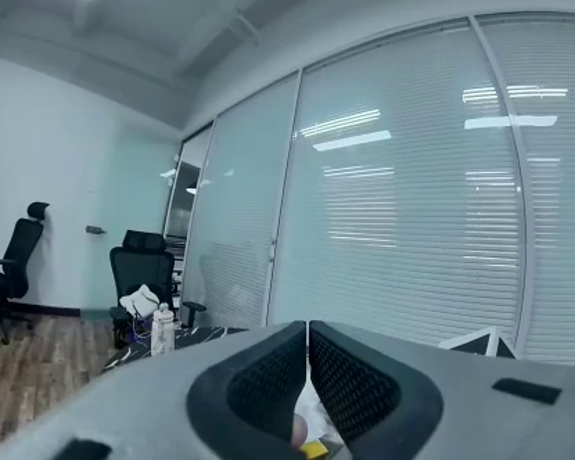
Question: Point column 214, row 97 and point column 358, row 320: which is further from the camera?
A. point column 214, row 97
B. point column 358, row 320
Answer: A

Question: Point column 374, row 33 and point column 118, row 182: which is further from the camera?
A. point column 118, row 182
B. point column 374, row 33
Answer: A

Question: Point column 227, row 168 and point column 481, row 219: which is further from the camera?
A. point column 227, row 168
B. point column 481, row 219
Answer: A

Question: Camera-to-point column 130, row 168 range?
A. 2.20 m
B. 3.85 m
Answer: A

